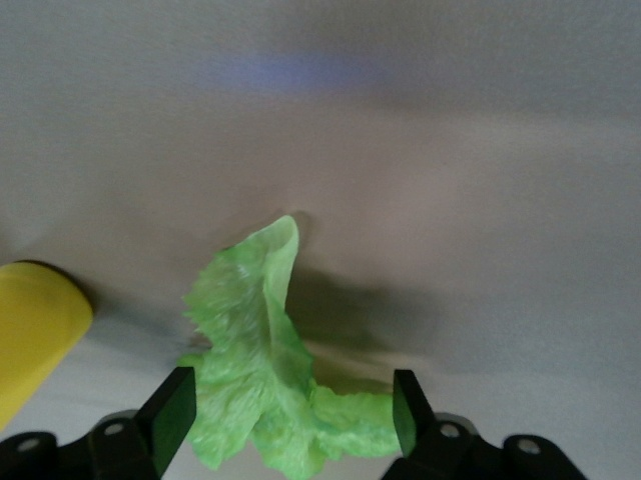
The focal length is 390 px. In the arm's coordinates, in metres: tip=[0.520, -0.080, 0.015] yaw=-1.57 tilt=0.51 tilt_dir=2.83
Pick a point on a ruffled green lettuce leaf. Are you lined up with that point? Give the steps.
Ruffled green lettuce leaf: at (260, 380)
Spot straight below the gripper: (297, 382)
Offset right in the picture ≈ -0.018 m
Offset up in the picture ≈ -0.009 m
Picture right, in the arm's axes = (cos(yaw), sin(yaw)) = (cos(-1.57), sin(-1.57)) = (0.001, -1.000)
Picture up, in the arm's axes = (-sin(yaw), cos(yaw)) = (1.000, 0.001)
Move = offset right × picture right + offset up × picture up = -0.018 × (0.001, -1.000) + (-0.009) × (1.000, 0.001) = (-0.009, 0.018) m
Target = tip + move = (0.520, -0.080) + (-0.009, 0.018) = (0.511, -0.062) m
Length of the move = √((-0.009)² + 0.018²) = 0.02012 m
Lined up (within 0.02 m)? 0.02012 ≥ 0.02, so no
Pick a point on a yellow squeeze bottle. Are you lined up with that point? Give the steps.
Yellow squeeze bottle: at (29, 329)
Spot straight below the gripper: (297, 382)
Offset right in the picture ≈ -0.109 m
Offset up in the picture ≈ 0.023 m
Picture right, in the arm's axes = (cos(yaw), sin(yaw)) = (cos(-1.57), sin(-1.57)) = (0.001, -1.000)
Picture up, in the arm's axes = (-sin(yaw), cos(yaw)) = (1.000, 0.001)
Move = offset right × picture right + offset up × picture up = -0.109 × (0.001, -1.000) + 0.023 × (1.000, 0.001) = (0.023, 0.109) m
Target = tip + move = (0.520, -0.080) + (0.023, 0.109) = (0.543, 0.029) m
Length of the move = √(0.023² + 0.109²) = 0.111 m
Lined up (within 0.02 m)? 0.111 ≥ 0.02, so no
